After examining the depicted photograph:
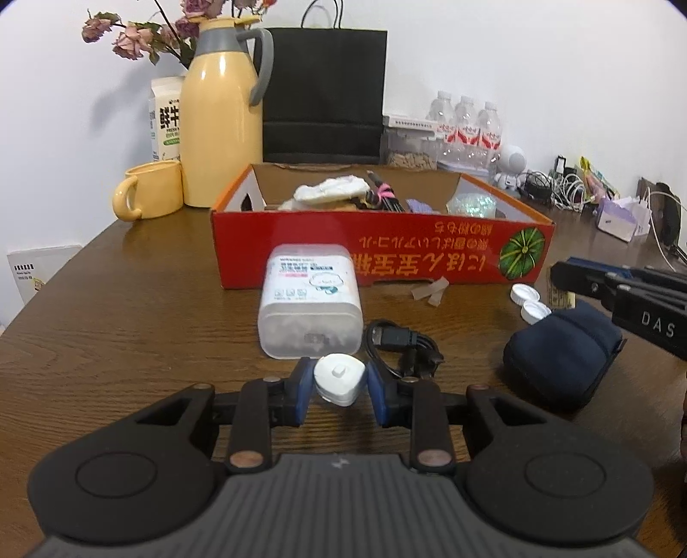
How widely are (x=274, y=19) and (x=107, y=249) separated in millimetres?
579

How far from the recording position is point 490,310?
0.260 m

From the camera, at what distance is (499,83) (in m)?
0.615

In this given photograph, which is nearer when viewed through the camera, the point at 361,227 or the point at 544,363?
the point at 544,363

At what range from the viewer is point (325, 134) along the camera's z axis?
560mm

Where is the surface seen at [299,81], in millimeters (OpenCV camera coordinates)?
(-81, -383, 508)

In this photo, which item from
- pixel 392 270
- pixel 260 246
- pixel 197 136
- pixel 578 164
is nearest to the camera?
pixel 260 246

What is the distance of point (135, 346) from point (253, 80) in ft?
1.340

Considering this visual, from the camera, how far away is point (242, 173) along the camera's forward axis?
347 millimetres

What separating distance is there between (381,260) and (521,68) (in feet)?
2.507

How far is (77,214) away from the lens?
65.5cm

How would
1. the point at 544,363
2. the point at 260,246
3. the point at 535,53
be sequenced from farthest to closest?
the point at 535,53, the point at 260,246, the point at 544,363

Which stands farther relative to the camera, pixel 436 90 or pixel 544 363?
pixel 436 90

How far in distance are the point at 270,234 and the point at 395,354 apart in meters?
0.129

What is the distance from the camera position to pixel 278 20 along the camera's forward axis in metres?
0.506

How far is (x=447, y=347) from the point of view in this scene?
0.716 ft

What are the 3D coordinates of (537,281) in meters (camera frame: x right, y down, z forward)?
(0.221, -0.006, 0.316)

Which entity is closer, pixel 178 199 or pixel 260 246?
pixel 260 246

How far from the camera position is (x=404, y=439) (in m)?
0.154

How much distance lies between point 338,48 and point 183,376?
1.936ft

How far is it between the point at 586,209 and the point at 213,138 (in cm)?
92.4

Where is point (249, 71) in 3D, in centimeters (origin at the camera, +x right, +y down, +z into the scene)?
(-14.0, -32.5, 39.0)

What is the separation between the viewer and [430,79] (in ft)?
1.999
